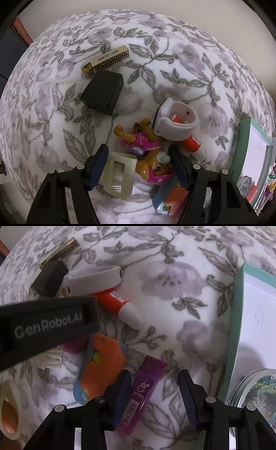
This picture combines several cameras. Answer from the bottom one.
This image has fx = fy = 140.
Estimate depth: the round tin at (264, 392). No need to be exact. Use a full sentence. The z-distance from the camera to the round tin at (264, 392) is 7 cm.
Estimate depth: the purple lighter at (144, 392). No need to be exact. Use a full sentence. The z-distance from the camera to the purple lighter at (144, 392) is 11 cm.
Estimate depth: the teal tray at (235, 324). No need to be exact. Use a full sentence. The z-distance from the camera to the teal tray at (235, 324) is 10 cm.
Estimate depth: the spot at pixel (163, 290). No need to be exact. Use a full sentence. The z-distance from the camera to the spot at pixel (163, 290) is 14 cm.
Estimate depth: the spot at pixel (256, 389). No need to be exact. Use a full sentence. The z-distance from the camera to the spot at pixel (256, 389) is 8 cm.
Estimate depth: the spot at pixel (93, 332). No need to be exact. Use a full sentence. The z-distance from the camera to the spot at pixel (93, 332) is 8 cm.
